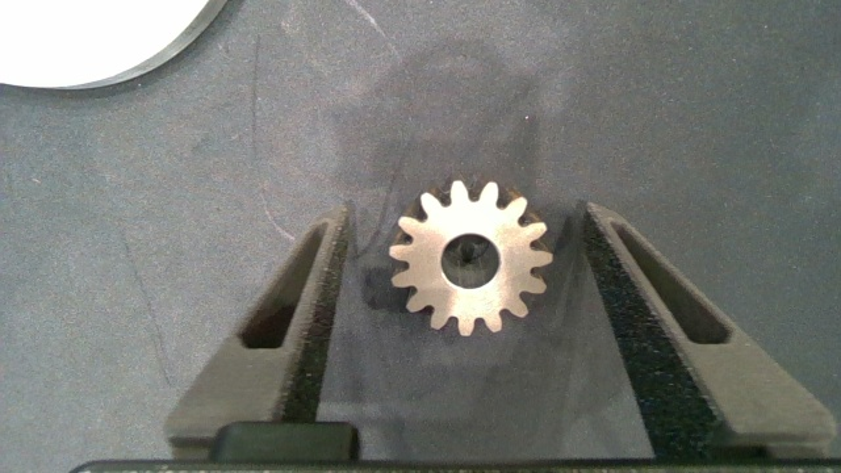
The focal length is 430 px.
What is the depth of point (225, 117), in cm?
13.0
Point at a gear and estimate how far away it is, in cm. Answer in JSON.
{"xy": [471, 256], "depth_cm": 12.4}
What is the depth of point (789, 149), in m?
0.125
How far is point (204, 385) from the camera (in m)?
0.070
